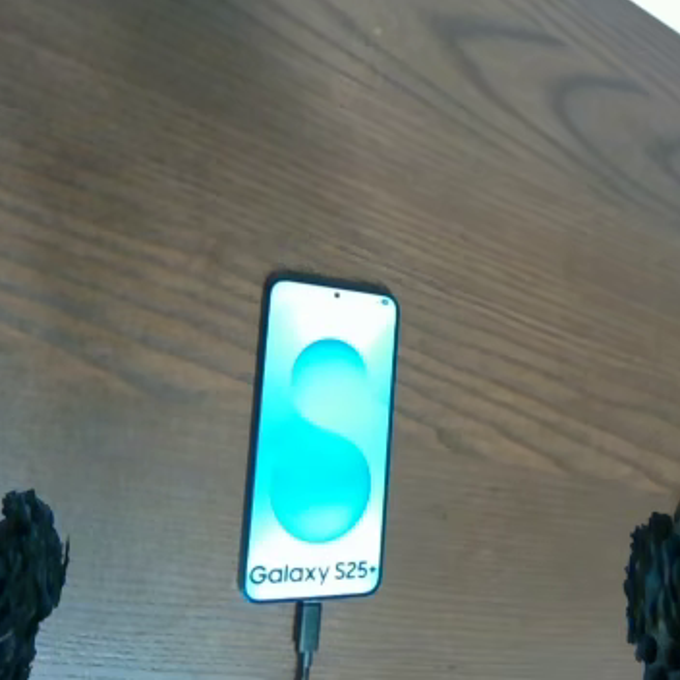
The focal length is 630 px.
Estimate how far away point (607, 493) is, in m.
0.415
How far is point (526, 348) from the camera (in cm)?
39.2
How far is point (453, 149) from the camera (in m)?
0.377
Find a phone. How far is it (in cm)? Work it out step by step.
Pixel: (325, 383)
Endpoints: (309, 597), (331, 281)
Apparent span = sqrt((331 - 309)^2 + (597 - 281)^2) = 317 px
Actual span ≈ 15.8 cm
Distance = focal length * actual span / apparent span = 630 * 15.8 / 317 = 31.4 cm
